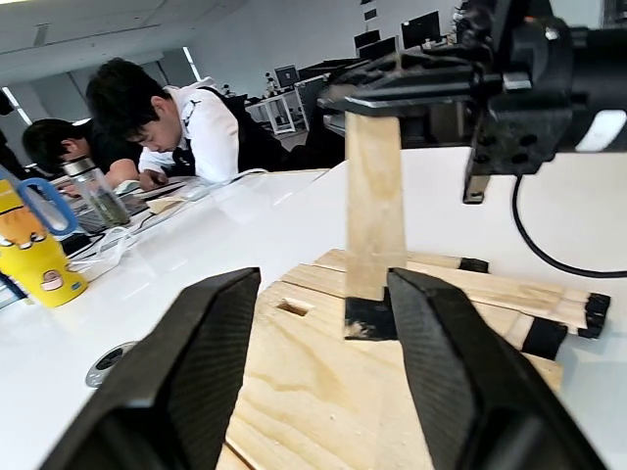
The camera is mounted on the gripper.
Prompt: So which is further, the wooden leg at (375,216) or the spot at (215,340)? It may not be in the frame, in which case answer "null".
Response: wooden leg at (375,216)

